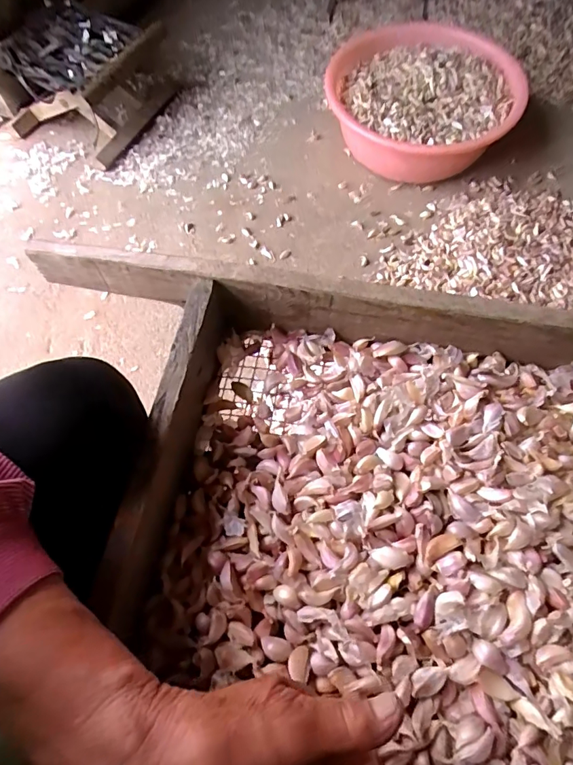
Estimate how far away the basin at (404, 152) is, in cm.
95.1
